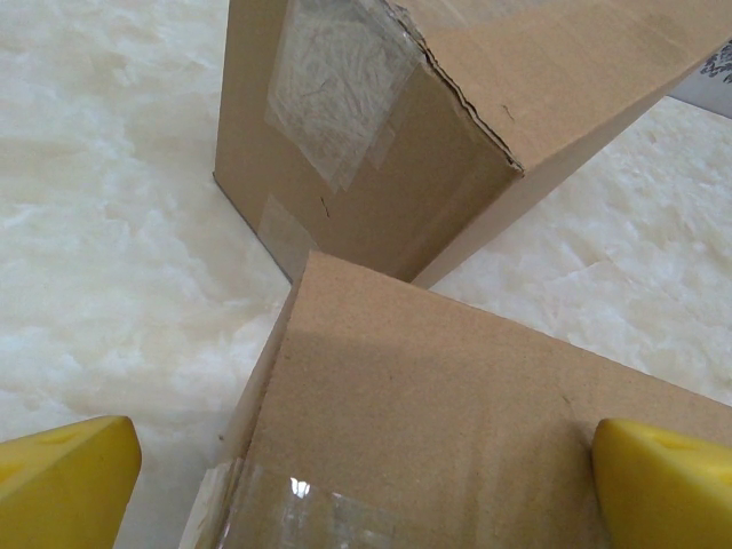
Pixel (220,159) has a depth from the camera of 25 centimeters.
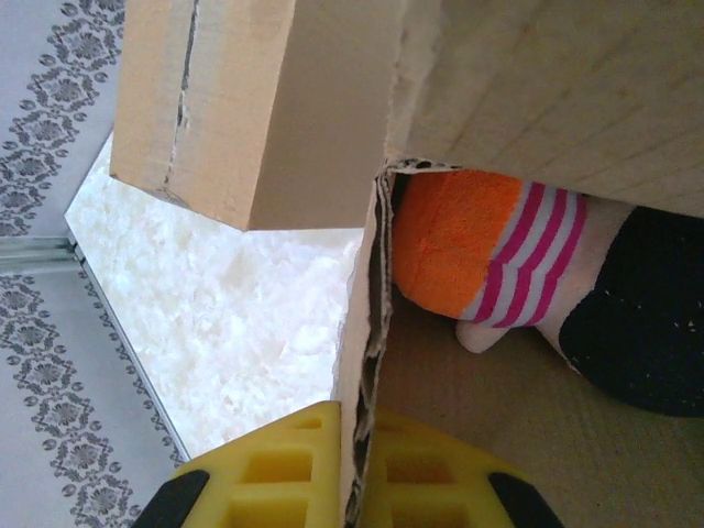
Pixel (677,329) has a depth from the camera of 16 centimeters.
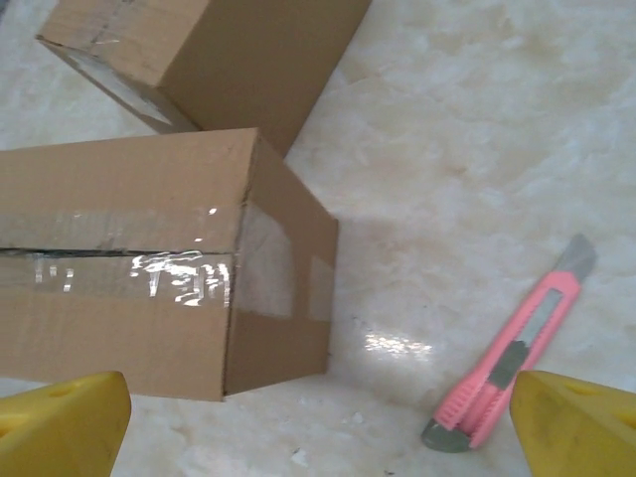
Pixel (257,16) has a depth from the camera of 28 centimeters.
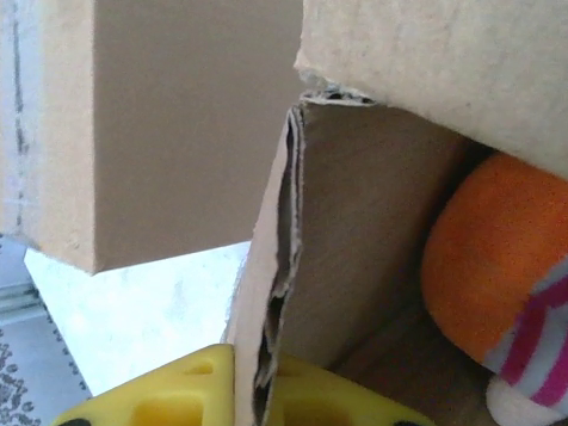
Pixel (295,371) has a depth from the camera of 8 centimeters.
